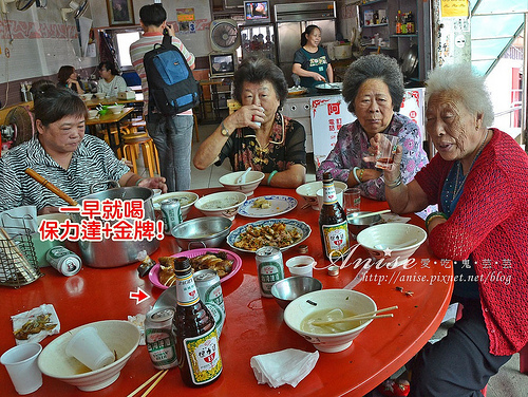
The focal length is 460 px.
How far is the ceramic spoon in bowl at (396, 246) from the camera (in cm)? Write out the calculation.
Opposite edges: (374, 248), (417, 243)
Actual size: about 14.8 cm
Apparent size = sqrt((417 - 374)^2 + (248 - 243)^2) = 43 px
Distance = focal length * actual size / apparent size = 460 * 14.8 / 43 = 158.3 cm
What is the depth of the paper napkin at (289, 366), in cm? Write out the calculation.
Opposite edges: (250, 361), (318, 358)
Actual size: about 15.0 cm
Apparent size = sqrt((318 - 250)^2 + (361 - 358)^2) = 68 px
Distance = focal length * actual size / apparent size = 460 * 15.0 / 68 = 101.5 cm
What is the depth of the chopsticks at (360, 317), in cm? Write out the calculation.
Opposite edges: (311, 324), (397, 309)
Actual size: about 20.4 cm
Apparent size = sqrt((397 - 311)^2 + (324 - 309)^2) = 87 px
Distance = focal length * actual size / apparent size = 460 * 20.4 / 87 = 107.9 cm
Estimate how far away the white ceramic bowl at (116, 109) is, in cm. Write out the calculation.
Opposite edges: (107, 108), (123, 106)
Actual size: about 20.9 cm
Apparent size = sqrt((123 - 107)^2 + (108 - 106)^2) = 16 px
Distance = focal length * actual size / apparent size = 460 * 20.9 / 16 = 600.9 cm
